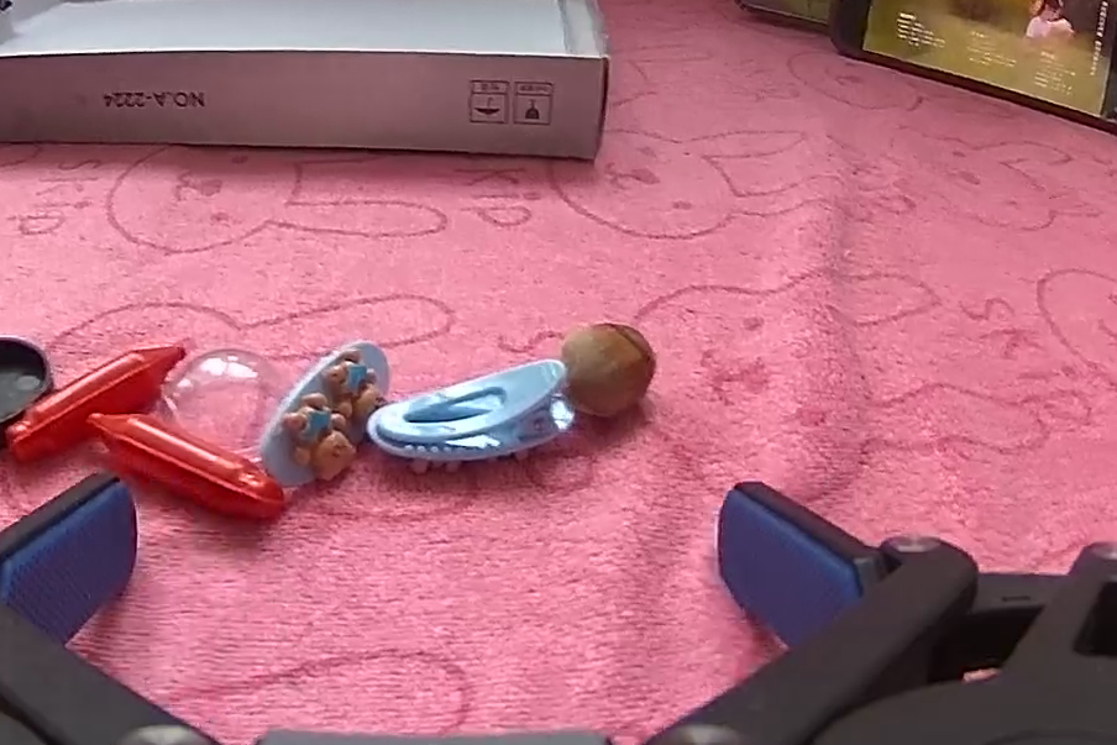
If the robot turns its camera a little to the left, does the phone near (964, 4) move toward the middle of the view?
No
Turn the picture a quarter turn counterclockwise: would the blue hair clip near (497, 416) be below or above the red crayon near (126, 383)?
Above
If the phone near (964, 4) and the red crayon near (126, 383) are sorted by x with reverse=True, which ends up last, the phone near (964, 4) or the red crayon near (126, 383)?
The red crayon
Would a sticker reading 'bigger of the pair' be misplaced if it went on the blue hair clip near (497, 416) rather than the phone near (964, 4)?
Yes
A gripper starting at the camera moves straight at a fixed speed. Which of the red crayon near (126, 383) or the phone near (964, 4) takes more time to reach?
The phone
